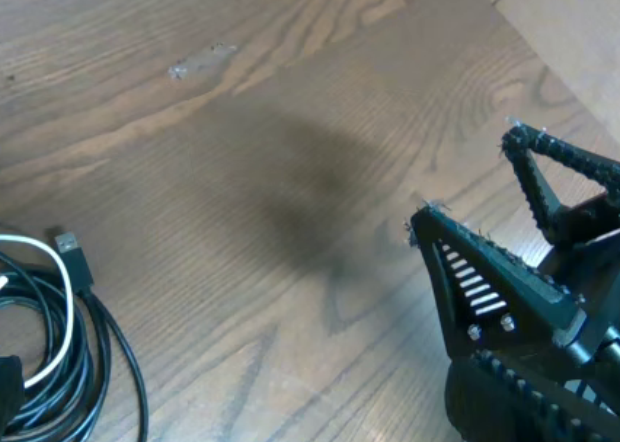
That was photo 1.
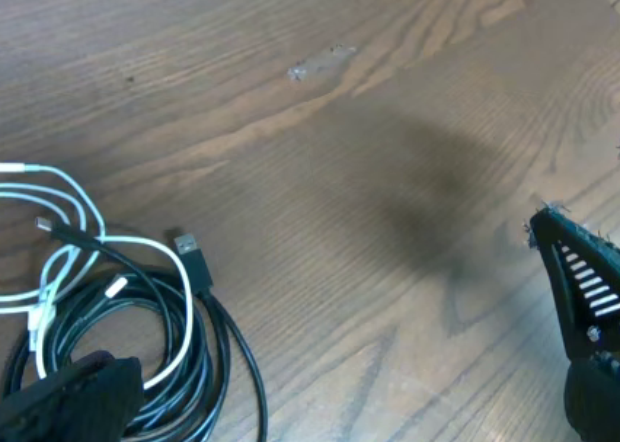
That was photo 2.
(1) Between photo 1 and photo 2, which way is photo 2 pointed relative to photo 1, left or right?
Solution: left
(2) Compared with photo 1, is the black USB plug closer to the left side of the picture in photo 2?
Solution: no
